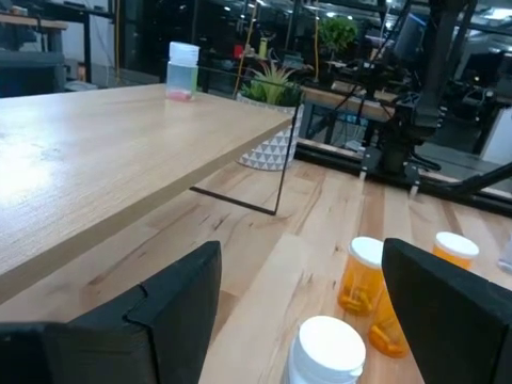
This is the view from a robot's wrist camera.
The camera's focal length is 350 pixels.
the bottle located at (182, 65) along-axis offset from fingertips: 0.328 metres
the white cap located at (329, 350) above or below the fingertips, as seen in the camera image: Below
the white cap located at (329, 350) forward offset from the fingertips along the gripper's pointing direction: 0.051 metres
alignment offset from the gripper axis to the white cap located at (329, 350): Right 0.022 metres; down 0.087 metres
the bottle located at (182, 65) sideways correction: Left 0.112 metres
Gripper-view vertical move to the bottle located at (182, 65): Up
